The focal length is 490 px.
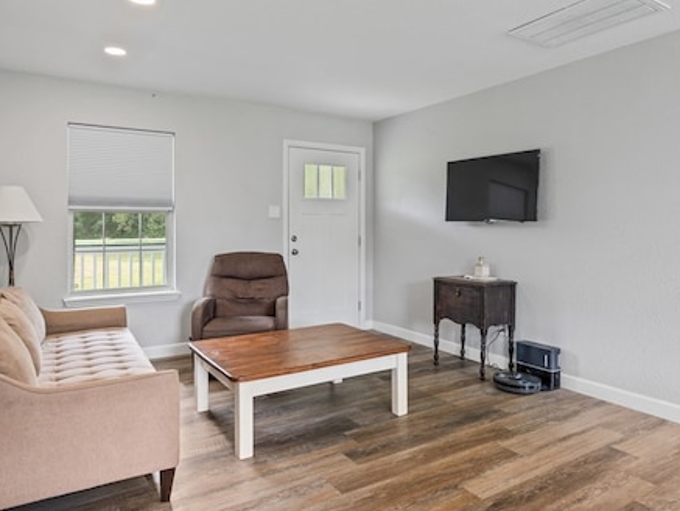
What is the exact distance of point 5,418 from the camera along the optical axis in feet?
5.85

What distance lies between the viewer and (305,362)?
2790 millimetres

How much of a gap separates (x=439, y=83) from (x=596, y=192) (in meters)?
1.54

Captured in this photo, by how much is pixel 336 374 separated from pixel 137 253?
2469mm

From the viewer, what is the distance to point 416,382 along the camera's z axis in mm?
3757

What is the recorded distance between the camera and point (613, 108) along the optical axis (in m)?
3.31

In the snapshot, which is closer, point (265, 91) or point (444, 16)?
point (444, 16)

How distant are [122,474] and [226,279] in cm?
249

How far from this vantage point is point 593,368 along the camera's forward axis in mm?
3487

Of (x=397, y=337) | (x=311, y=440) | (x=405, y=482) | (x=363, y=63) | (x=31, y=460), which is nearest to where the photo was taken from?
(x=31, y=460)

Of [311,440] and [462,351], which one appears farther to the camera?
[462,351]

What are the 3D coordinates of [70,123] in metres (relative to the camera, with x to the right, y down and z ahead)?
(-2.20, -1.08, 4.01)

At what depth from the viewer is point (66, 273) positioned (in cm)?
406

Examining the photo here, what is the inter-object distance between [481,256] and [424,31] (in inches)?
79.1

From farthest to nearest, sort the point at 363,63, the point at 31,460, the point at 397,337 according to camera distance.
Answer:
1. the point at 397,337
2. the point at 363,63
3. the point at 31,460

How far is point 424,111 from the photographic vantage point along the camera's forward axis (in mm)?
4925

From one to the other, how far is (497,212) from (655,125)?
48.5 inches

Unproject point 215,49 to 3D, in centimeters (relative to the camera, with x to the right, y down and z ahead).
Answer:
(-85, -140, 332)

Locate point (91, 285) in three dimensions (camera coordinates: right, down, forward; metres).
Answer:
(-2.14, 0.26, 4.23)

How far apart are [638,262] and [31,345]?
3551mm

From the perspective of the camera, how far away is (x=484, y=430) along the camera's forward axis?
114 inches

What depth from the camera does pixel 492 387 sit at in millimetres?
3644
